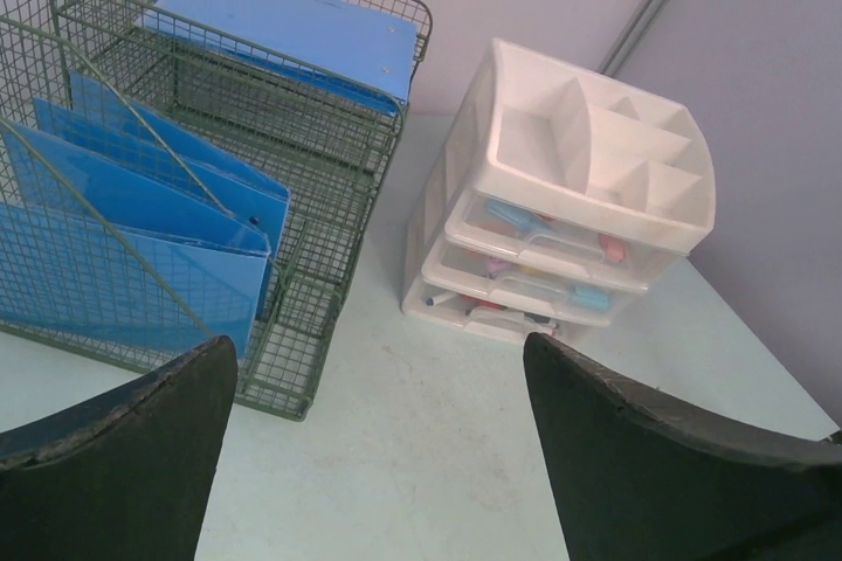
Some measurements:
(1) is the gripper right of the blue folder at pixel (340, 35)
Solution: Yes.
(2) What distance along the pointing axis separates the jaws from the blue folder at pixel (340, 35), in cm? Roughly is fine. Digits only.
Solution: 39
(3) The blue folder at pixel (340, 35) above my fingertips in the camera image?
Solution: Yes.
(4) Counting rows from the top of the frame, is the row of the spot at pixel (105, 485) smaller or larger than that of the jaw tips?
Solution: Larger.
